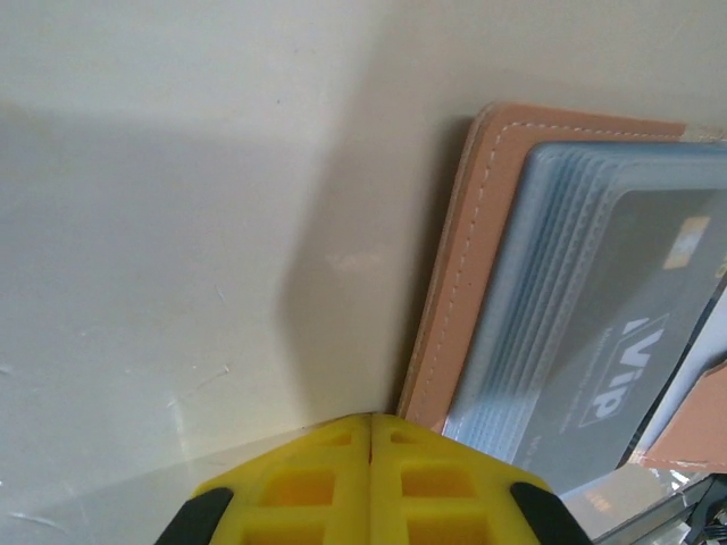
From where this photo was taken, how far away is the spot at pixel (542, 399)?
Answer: 9.3 cm.
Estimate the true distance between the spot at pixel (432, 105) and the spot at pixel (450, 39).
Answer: 0.9 cm.
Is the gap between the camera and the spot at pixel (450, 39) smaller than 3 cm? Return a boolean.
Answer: False
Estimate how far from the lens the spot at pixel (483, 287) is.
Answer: 7.9 cm.
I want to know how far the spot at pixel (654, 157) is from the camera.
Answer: 7.6 cm.
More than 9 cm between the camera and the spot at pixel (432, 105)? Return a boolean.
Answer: False
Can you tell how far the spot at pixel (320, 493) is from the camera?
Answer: 7.3 cm.
